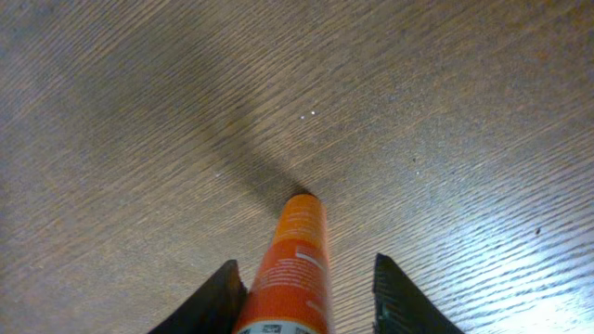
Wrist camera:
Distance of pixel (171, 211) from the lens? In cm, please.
20.5 centimeters
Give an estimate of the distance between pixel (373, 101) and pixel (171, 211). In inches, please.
5.9 inches
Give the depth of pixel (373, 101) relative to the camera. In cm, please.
17.8 centimeters
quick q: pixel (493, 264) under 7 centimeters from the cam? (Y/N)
N
